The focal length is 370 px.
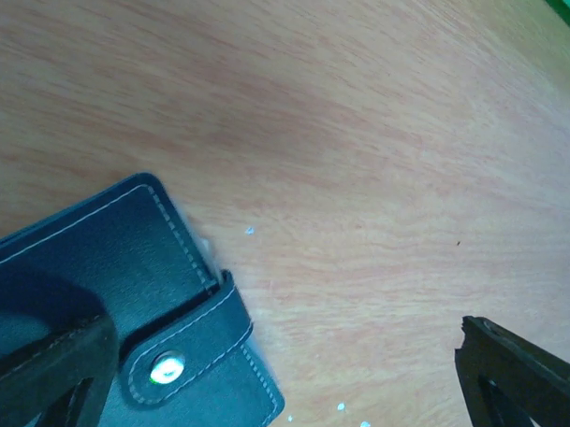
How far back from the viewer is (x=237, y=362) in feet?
0.40

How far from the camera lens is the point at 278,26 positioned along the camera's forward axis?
126mm

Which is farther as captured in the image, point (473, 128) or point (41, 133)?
point (473, 128)

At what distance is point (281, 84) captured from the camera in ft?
0.43

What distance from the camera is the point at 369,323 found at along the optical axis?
191mm

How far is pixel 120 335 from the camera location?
0.325ft

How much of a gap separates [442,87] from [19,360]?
7.63 inches

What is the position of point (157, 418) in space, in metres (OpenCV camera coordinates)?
(-0.038, 0.061, 0.110)

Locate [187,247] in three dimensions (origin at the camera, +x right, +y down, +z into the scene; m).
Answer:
(-0.028, 0.010, 0.106)

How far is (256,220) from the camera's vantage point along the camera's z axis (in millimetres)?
139

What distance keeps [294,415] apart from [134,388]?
3.91 inches

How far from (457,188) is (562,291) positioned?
22.4 cm

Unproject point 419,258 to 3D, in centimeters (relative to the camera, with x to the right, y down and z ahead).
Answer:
(7.4, 2.5, 20.3)

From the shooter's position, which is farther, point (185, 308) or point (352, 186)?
point (352, 186)

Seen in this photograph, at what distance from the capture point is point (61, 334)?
8.0 cm

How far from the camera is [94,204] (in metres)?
0.09

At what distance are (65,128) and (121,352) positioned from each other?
6.3 centimetres

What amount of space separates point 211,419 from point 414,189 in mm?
137

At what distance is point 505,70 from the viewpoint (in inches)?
8.24

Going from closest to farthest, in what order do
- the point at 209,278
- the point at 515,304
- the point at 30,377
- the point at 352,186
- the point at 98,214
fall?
the point at 30,377 → the point at 98,214 → the point at 209,278 → the point at 352,186 → the point at 515,304

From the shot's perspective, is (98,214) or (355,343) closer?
(98,214)

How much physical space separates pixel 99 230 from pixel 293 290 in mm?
87

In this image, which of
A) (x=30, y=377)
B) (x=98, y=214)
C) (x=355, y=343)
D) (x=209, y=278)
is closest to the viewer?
(x=30, y=377)
